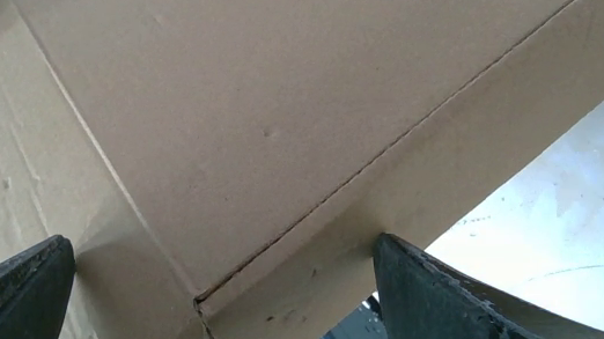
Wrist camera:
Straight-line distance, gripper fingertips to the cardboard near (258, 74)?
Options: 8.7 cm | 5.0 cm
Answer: 5.0 cm
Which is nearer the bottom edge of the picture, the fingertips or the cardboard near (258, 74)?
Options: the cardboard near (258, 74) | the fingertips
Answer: the fingertips
